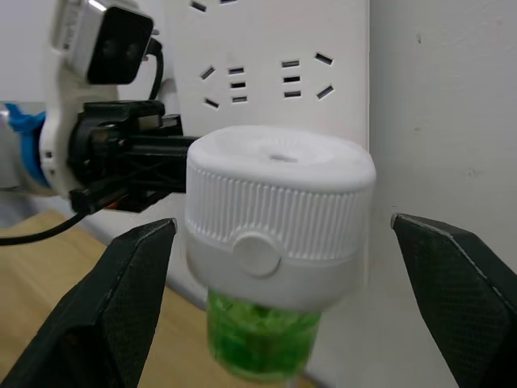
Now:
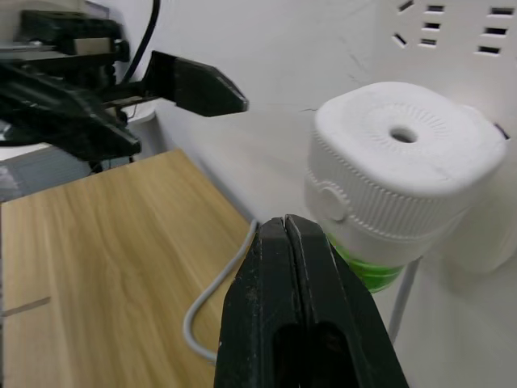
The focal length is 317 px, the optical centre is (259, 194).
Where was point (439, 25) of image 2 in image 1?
[244, 83]
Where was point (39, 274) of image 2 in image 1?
out of view
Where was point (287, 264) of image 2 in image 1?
on the gripper
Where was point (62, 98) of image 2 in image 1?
moved
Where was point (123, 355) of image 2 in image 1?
out of view
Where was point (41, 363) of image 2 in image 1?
out of view
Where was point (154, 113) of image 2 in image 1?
hidden
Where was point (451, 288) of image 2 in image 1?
hidden
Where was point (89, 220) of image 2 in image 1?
out of view
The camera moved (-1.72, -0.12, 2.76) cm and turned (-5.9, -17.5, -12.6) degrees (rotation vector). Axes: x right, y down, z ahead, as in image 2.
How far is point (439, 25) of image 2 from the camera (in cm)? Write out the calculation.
Same point in image 1: (244, 83)
Lens distortion: small
Without the rotation = (244, 83) rotated by (5.9, 17.5, 12.6) degrees = (375, 49)
Parallax in x = 375 - 439 = -64 px
Pixels from centre = 375 - 259 = 116 px
Depth = (focal length · move right - pixels from centre · move ahead) / parallax = (317 · (-1.72) - 116 · 2.76) / (-64) = (-545.24 - 320.16) / (-64) = -865.4 / (-64) = 13.5 cm
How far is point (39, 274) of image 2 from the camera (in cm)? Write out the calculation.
Same point in image 1: out of view, so can't triangulate
Estimated depth ≈ 38.8 cm
